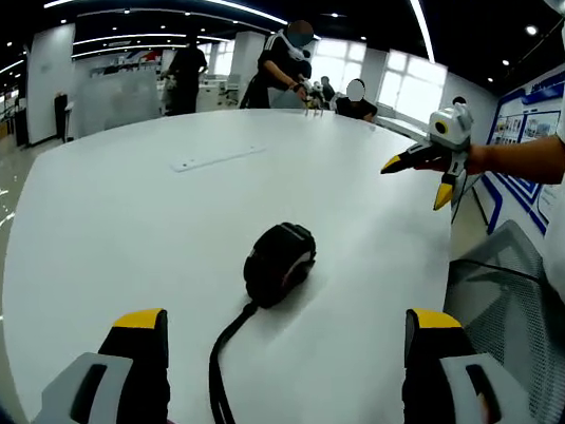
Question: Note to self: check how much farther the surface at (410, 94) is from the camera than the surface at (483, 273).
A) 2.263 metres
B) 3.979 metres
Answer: B)

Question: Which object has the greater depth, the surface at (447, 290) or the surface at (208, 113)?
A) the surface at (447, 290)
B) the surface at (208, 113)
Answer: B)

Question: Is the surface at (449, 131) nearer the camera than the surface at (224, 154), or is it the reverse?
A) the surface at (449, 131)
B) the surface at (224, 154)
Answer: A)

